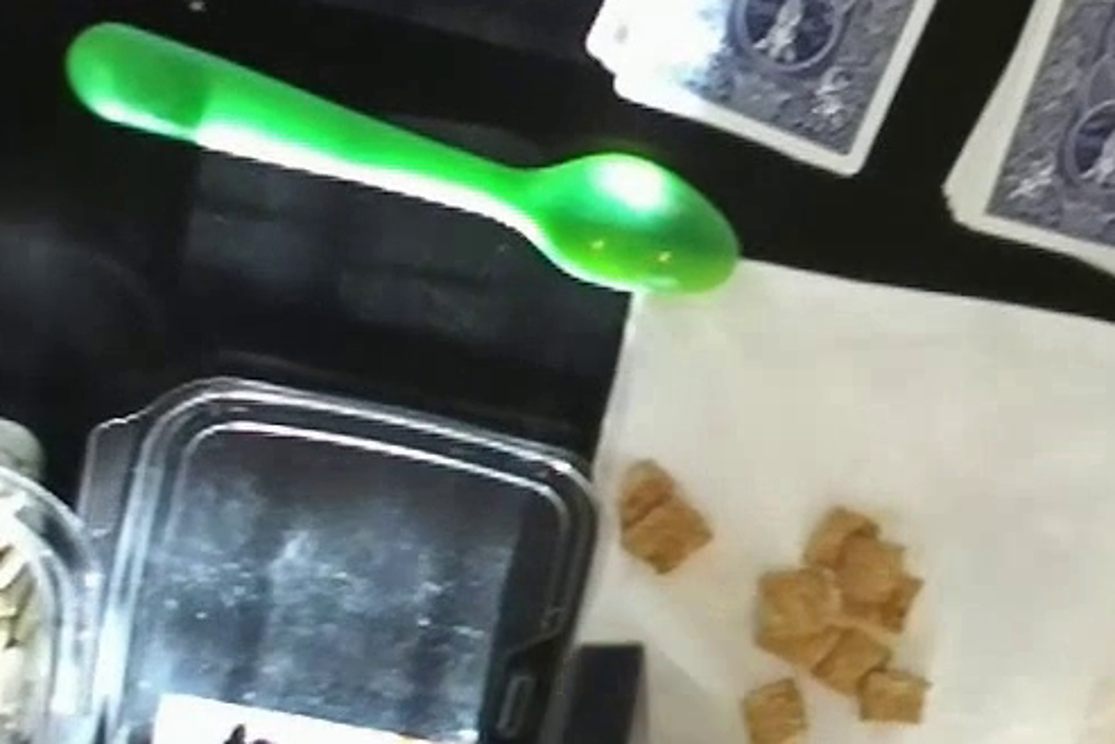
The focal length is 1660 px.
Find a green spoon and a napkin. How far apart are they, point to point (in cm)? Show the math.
Green spoon: pixel (362, 148), depth ≈ 39.6 cm
Napkin: pixel (941, 383), depth ≈ 45.9 cm
Gap in the image plane ≈ 15.3 cm
Depth gap = 45.9 - 39.6 = 6.3 cm
Straight-line distance = sqrt(gap in the image plane^2 + depth gap^2) = sqrt(15.3^2 + 6.3^2) = 16.5 cm
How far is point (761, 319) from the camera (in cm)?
44.1
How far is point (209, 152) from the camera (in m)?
0.397
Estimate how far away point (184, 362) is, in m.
0.422
